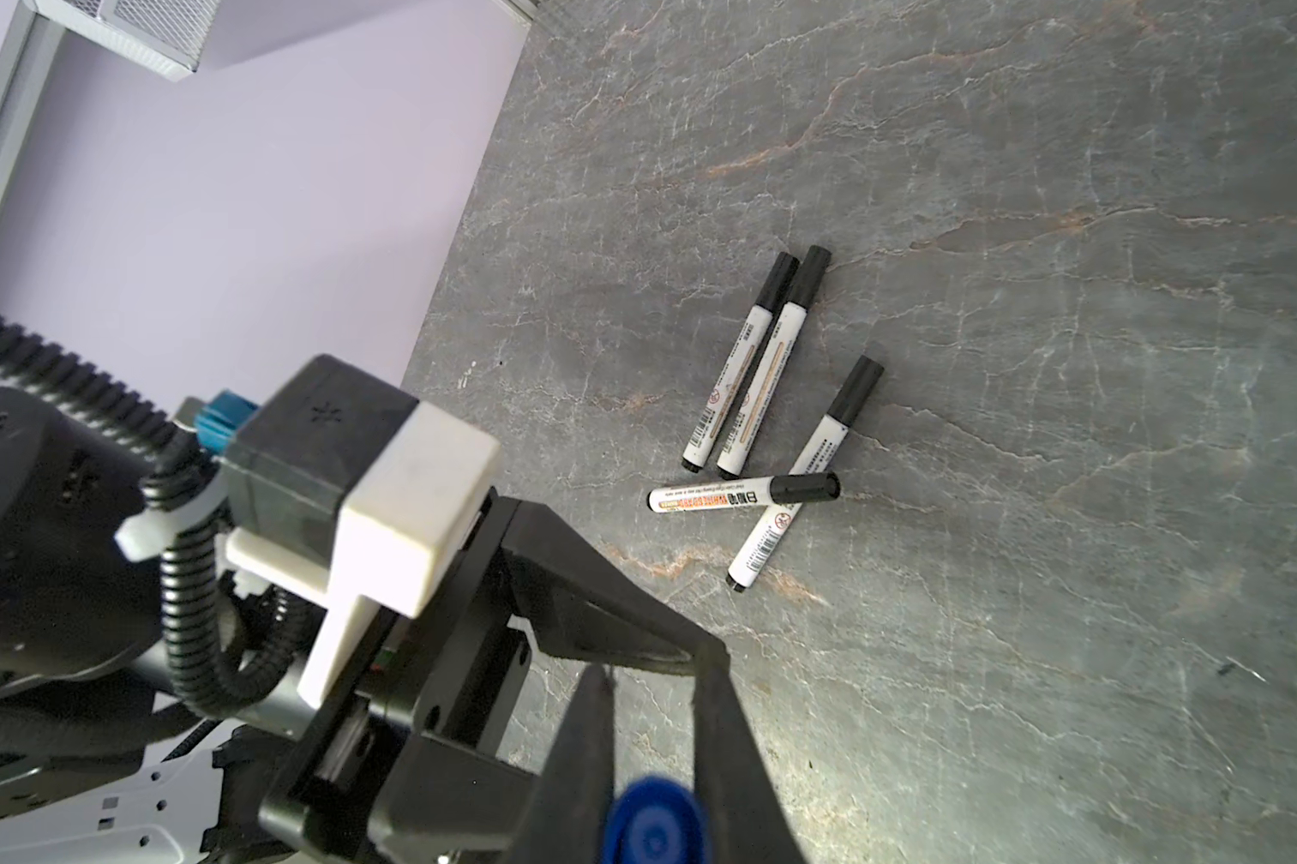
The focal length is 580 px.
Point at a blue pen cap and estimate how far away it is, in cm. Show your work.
Pixel: (652, 845)
Endpoints: (604, 838), (705, 838)
Apparent span = 705 - 604 = 101 px
Real span ~ 1.1 cm
Distance = focal length * real span / apparent span = 580 * 1.1 / 101 = 6.3 cm
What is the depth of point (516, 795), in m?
0.146
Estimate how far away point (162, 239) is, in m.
0.577
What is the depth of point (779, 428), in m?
0.332
